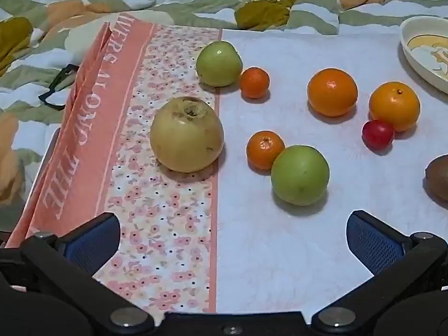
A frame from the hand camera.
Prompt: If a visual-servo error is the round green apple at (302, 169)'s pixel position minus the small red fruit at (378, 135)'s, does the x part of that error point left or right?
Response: Left.

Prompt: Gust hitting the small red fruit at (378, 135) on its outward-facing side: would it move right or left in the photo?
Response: Left.

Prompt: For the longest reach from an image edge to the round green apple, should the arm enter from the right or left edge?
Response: Left.

